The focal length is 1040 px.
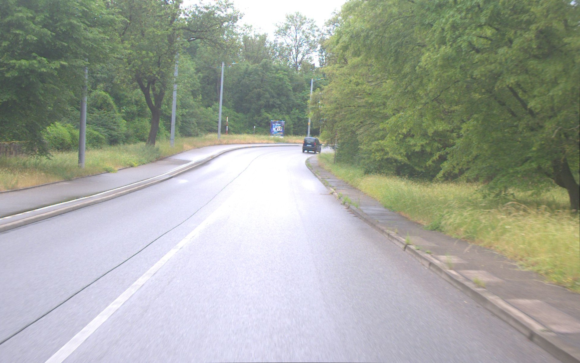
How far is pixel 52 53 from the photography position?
4035cm

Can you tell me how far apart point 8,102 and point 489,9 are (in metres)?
20.4

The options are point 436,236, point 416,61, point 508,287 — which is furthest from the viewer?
point 416,61

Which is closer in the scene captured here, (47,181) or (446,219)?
(446,219)

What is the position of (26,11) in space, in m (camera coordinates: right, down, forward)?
(-9.64, -6.11, 38.19)

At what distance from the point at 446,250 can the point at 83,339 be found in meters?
9.47

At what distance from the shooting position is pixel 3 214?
22.2 metres

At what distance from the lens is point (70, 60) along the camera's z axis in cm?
3892

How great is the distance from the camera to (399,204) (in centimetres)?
3300

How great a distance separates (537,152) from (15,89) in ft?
70.0

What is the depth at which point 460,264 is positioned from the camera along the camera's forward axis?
13.9 m

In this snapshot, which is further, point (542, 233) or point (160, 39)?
point (160, 39)

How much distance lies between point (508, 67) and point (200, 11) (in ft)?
158

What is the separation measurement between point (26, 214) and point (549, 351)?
1687 centimetres

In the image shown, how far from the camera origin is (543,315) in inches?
394

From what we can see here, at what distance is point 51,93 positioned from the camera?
129 ft

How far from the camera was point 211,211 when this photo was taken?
2798 centimetres

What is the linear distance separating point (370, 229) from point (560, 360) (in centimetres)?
1556

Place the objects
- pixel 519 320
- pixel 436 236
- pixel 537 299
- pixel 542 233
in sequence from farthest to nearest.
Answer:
pixel 436 236, pixel 542 233, pixel 537 299, pixel 519 320

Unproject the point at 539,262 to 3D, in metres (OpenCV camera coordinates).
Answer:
(3.50, 1.17, 14.39)

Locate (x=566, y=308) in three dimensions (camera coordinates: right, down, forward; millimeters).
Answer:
(2822, 1309, 10481)

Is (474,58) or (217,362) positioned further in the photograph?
(474,58)

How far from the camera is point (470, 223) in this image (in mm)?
20224
